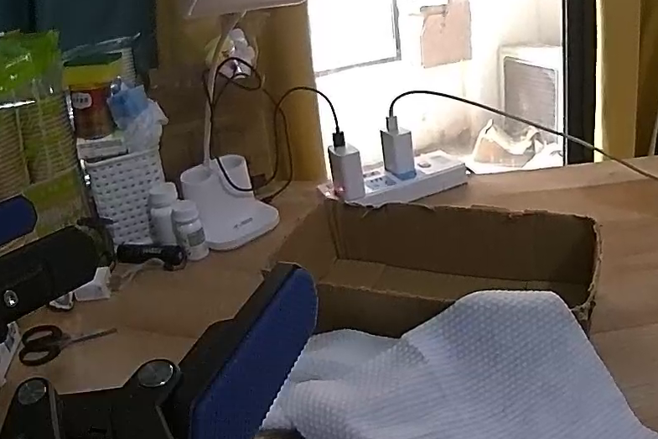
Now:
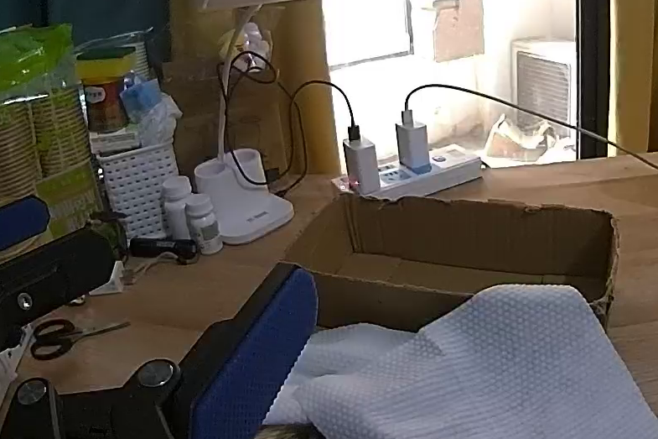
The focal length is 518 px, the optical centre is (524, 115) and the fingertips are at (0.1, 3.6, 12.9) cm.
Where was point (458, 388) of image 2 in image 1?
[440, 395]
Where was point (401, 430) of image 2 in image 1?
[384, 436]
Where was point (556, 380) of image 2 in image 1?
[538, 387]
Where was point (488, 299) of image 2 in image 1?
[470, 305]
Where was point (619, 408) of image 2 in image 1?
[601, 414]
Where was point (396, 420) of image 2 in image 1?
[378, 426]
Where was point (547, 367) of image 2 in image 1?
[529, 373]
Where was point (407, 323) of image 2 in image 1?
[390, 329]
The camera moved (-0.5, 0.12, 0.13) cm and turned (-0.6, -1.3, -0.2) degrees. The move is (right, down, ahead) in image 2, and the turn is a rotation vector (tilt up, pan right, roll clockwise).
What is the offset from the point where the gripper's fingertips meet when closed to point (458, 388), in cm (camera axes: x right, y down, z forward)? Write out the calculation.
In image 1: (440, 395)
Lens distortion: too large to triangulate
Depth by eye ≈ 27.1 cm
Right of the camera ≈ -3.9 cm
Down from the camera ≈ 16.0 cm
Offset = (right, down, depth) - fingertips = (-3.9, 16.0, 27.1) - (0.1, 3.6, 12.9) = (-4.0, 12.4, 14.2) cm
Between the fingers? no
